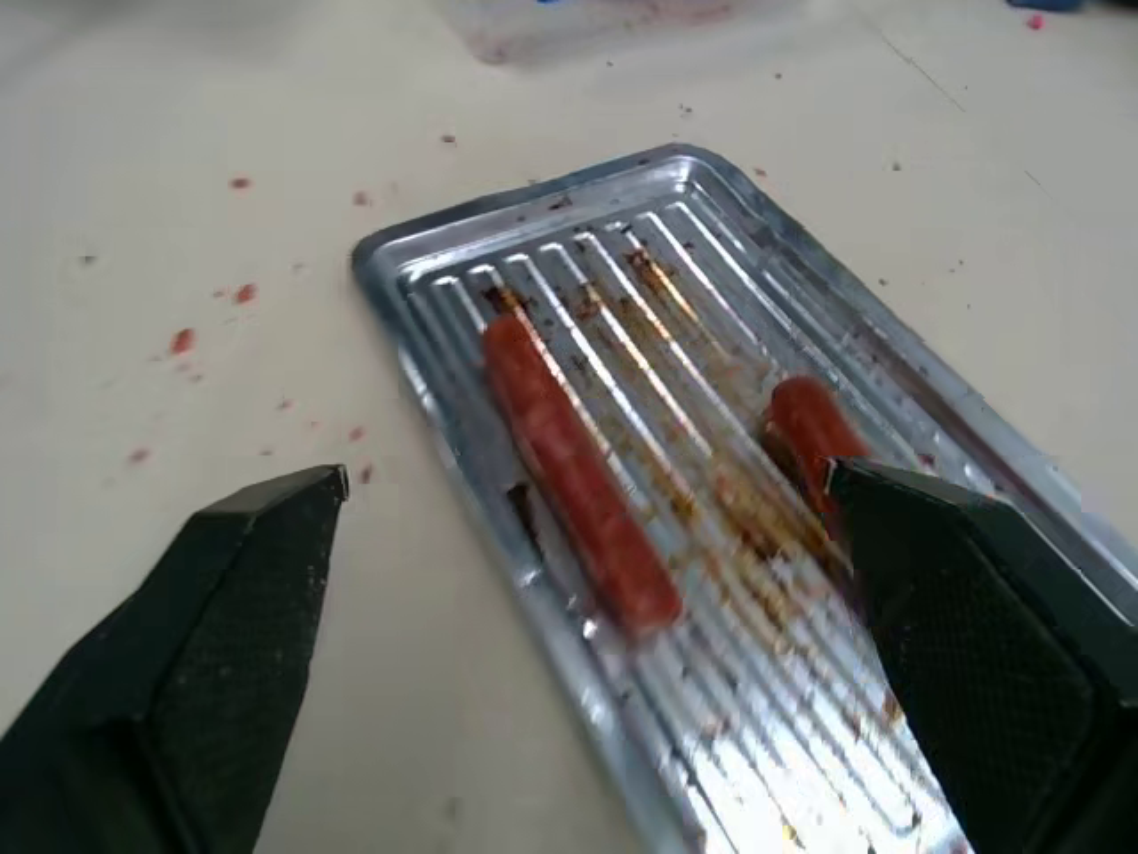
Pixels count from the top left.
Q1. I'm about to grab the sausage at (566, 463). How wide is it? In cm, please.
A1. Roughly 1.9 centimetres

